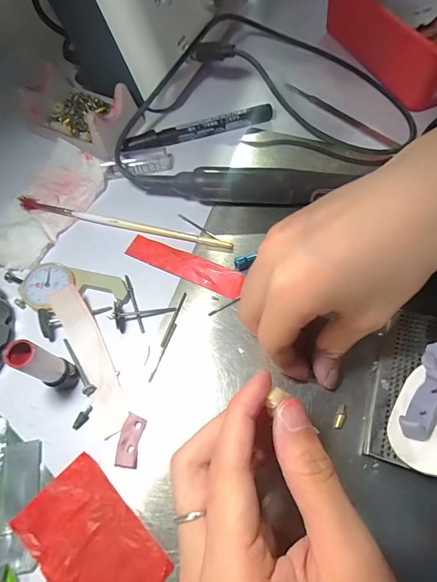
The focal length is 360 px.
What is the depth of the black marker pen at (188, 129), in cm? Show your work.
Edges: (122, 146), (272, 111)
Real size parallel to the image plane ≈ 14.5 cm
Size in pixels = √((272 − 122)² + (146 − 111)²) = 154 px
Distance = focal length × real size / size in pixels = 360 × 14.5 / 154 = 33.9 cm
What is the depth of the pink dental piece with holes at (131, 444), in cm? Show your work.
Edges: (136, 414), (124, 468)
Real size parallel to the image plane ≈ 3.4 cm
Size in pixels = √((136 − 124)² + (468 − 414)²) = 55 px
Distance = focal length × real size / size in pixels = 360 × 3.4 / 55 = 22.3 cm
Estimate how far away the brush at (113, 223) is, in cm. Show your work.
Edges: (20, 202), (232, 248)
Real size parallel to the image plane ≈ 18.0 cm
Size in pixels = √((232 − 20)² + (248 − 202)²) = 217 px
Distance = focal length × real size / size in pixels = 360 × 18.0 / 217 = 29.9 cm
